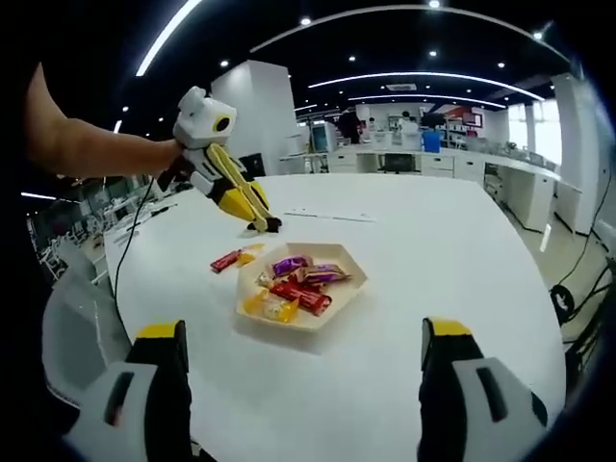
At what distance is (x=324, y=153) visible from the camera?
2.421 metres

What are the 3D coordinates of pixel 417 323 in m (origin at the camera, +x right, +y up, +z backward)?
(0.154, -0.123, -0.226)

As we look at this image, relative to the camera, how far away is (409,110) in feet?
17.172

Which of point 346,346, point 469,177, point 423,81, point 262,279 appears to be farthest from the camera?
point 423,81

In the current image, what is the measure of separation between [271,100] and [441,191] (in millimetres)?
3173

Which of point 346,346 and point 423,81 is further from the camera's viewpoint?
point 423,81

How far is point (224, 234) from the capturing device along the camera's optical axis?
605 mm

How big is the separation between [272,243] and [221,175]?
0.281m

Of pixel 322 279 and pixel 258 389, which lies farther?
pixel 322 279

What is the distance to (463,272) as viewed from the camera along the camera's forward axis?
0.280 meters

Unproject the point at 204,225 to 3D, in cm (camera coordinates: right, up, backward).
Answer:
(-38.5, 3.2, -71.7)

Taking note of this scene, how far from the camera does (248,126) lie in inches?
110.68

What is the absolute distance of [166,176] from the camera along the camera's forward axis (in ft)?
0.727

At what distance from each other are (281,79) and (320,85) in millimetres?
2137

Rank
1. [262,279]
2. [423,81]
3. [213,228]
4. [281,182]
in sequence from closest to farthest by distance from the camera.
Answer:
[262,279], [213,228], [281,182], [423,81]

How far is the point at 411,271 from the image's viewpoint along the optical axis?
32.1 centimetres

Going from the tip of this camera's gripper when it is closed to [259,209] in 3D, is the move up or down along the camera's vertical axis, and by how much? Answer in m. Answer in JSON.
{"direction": "up", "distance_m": 0.089}

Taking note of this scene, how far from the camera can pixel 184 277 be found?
1.352 ft

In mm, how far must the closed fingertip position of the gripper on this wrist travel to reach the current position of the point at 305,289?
185

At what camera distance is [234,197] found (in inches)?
9.17

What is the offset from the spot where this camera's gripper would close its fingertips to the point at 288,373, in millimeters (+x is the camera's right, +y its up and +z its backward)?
(-30, -111, -71)

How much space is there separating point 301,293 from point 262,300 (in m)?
0.062

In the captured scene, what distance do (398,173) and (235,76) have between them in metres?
3.189

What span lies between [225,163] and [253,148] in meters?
3.048

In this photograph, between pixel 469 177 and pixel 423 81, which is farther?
pixel 423 81

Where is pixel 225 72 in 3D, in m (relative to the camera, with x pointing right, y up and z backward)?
(-1.372, 2.816, -2.507)

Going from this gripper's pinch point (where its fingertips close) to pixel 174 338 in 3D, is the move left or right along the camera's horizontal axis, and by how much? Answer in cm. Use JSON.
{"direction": "left", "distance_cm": 7.5}
